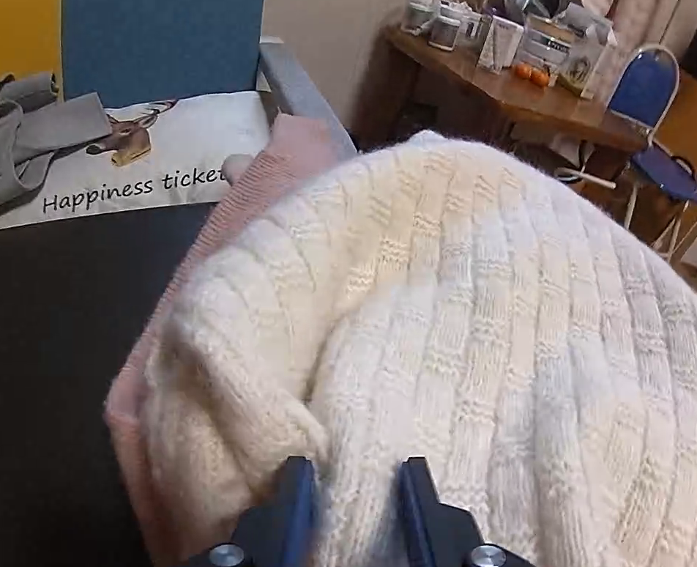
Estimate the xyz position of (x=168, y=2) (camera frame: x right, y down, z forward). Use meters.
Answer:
(-0.327, -0.534, 0.672)

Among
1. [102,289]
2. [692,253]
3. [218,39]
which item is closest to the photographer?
[102,289]

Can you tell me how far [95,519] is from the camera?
0.198m

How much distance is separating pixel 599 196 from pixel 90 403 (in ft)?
3.866

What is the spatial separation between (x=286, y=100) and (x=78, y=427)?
54.4 centimetres

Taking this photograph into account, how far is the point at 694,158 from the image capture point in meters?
1.339

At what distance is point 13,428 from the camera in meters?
0.221

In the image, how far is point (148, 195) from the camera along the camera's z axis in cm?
58.7

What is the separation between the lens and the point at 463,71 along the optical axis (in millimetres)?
867

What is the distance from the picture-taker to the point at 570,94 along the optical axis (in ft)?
3.342

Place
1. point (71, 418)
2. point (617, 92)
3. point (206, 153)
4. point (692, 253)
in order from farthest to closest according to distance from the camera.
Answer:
point (692, 253), point (617, 92), point (206, 153), point (71, 418)

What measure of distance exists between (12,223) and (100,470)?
0.493m

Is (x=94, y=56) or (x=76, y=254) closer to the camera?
(x=76, y=254)

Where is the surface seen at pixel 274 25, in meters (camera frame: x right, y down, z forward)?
(-0.186, -0.671, 1.017)

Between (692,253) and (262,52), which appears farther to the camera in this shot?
(692,253)

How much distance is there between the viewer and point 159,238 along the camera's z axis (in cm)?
36.6

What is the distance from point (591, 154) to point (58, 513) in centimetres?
125.5

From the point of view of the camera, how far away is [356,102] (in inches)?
48.54

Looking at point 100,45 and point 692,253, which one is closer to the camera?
point 100,45

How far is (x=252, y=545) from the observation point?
8.1 centimetres

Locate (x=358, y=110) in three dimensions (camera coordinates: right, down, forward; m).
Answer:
(0.028, -0.509, 1.262)

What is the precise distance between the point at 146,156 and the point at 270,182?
386 millimetres

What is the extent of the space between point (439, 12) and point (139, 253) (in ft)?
3.183
